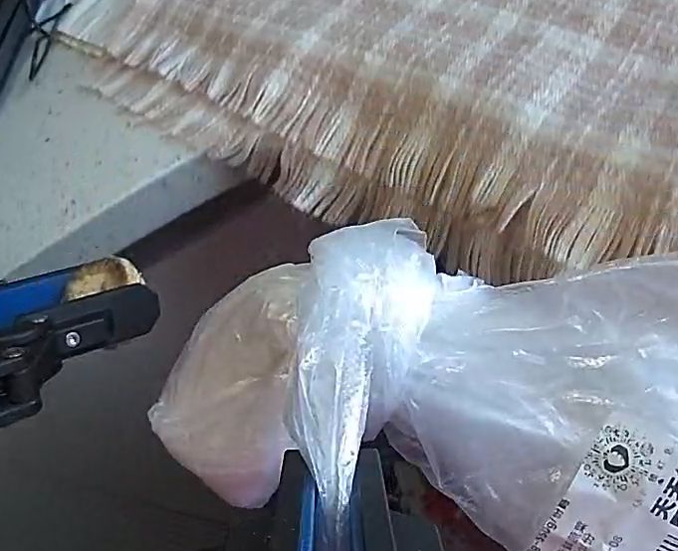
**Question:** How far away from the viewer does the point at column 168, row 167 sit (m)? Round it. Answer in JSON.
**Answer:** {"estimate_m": 0.28}

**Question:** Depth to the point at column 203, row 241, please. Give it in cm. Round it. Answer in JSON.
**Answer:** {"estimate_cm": 35}

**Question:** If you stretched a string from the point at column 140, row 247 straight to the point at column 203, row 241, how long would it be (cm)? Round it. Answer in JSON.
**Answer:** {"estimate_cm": 4}

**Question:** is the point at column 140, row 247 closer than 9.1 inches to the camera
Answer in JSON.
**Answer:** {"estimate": false}

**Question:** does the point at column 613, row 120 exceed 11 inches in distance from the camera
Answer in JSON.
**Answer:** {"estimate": false}

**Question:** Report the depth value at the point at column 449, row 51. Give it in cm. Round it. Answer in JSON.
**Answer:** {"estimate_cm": 24}

